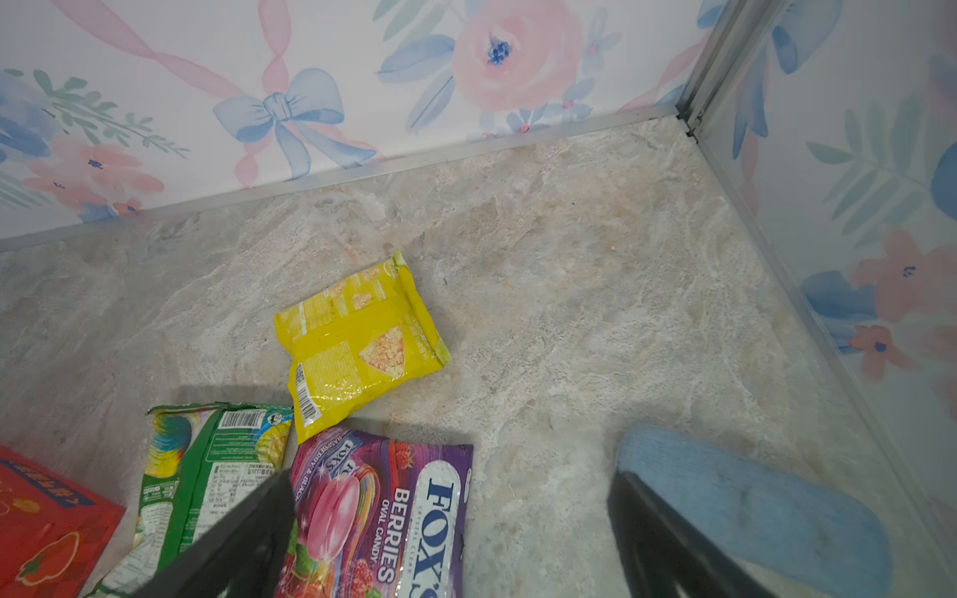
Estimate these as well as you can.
From the gripper's fingertips, is the yellow packet seen at x=360, y=339 farther than 0.1 m away in a straight line? Reply YES or NO. Answer: YES.
Does shifting the green packet seen at x=217, y=445 leftward increase its distance from the gripper? Reply YES or NO. Answer: YES.
Toward the green packet seen at x=217, y=445, does the yellow packet seen at x=360, y=339 need to move up or down in the image? Answer: Down.
